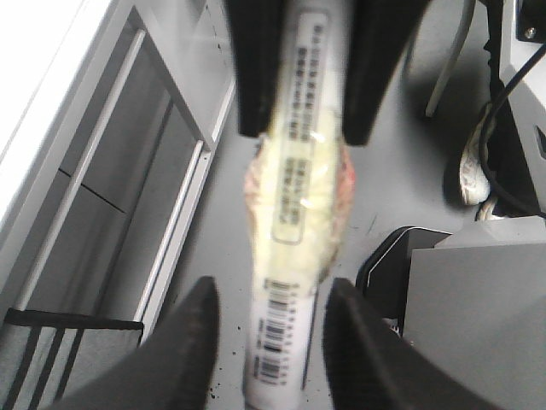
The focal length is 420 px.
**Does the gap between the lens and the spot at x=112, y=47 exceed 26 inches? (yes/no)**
No

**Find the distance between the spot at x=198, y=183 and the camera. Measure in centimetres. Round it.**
Depth: 69 centimetres.

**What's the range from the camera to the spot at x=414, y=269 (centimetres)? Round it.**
The spot at x=414, y=269 sits about 79 centimetres away.

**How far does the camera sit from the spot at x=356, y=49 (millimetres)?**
Roughly 76 millimetres.

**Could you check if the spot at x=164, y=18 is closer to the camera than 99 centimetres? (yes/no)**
Yes

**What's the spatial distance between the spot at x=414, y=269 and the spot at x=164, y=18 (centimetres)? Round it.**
The distance is about 61 centimetres.

